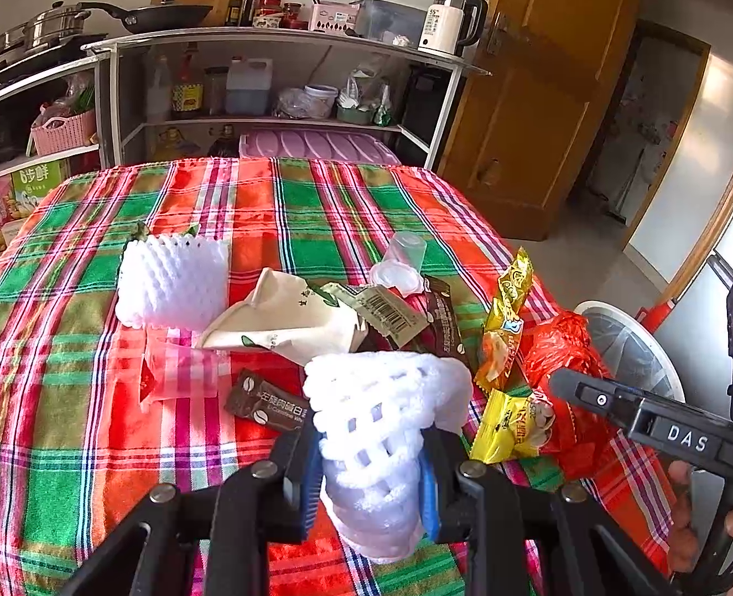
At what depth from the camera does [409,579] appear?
0.12 m

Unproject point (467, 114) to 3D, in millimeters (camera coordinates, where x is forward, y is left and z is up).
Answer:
(1074, -364, 672)

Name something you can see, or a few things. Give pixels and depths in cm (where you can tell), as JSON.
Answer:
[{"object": "brown sachet", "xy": [269, 400], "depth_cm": 16.9}, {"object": "clear cup", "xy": [407, 251]}, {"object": "plaid cloth", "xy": [67, 434]}, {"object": "white foam fruit net", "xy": [385, 423]}, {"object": "cream paper pouch", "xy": [289, 320]}, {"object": "yellow snack wrapper", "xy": [513, 425], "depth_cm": 16.3}]

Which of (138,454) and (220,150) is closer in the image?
(138,454)

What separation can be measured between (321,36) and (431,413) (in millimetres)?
926

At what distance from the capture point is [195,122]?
949 millimetres

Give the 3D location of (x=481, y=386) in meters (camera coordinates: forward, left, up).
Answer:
(0.215, -0.077, -0.059)

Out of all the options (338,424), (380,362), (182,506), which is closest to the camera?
(182,506)

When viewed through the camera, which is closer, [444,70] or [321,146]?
[321,146]

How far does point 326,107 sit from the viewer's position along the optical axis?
1.08 metres

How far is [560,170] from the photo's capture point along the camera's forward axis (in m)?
1.36

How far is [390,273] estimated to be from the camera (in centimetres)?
28.1

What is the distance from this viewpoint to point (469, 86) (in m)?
1.00

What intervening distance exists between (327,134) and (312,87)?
0.20 metres

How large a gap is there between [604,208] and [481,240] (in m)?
3.30

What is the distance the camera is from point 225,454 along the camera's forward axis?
14.7 centimetres

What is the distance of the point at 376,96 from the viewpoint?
3.654 feet

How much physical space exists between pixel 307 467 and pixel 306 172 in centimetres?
38.8
